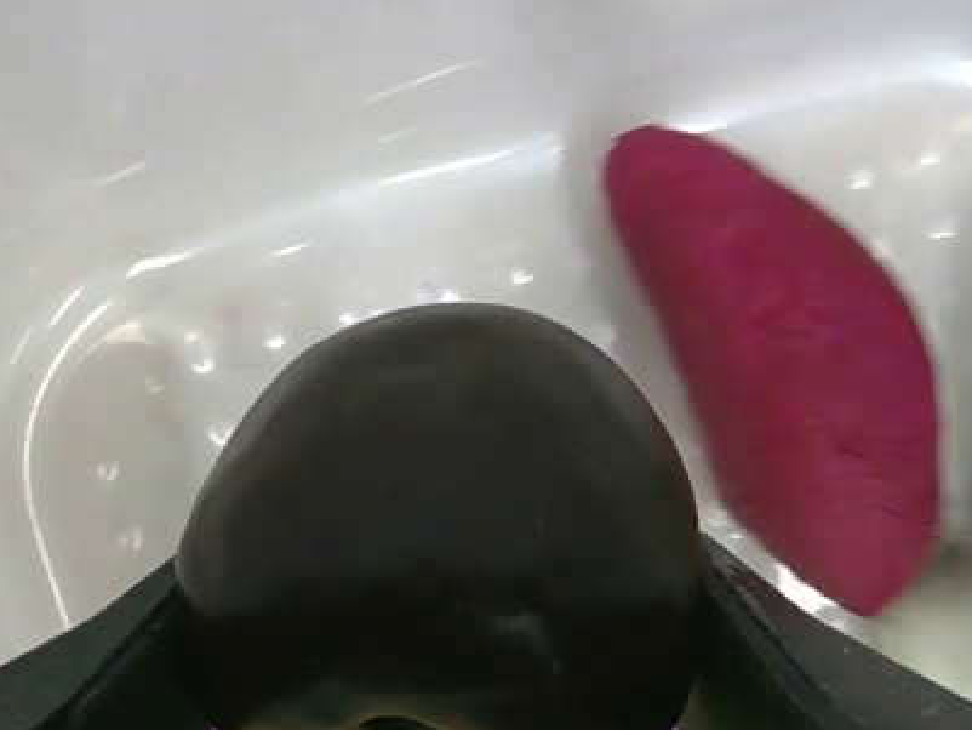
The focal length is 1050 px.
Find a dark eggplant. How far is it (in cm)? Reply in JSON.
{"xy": [439, 544], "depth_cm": 10.1}
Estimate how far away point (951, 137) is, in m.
0.25
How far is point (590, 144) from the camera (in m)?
0.25
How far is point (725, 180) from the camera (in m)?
0.22
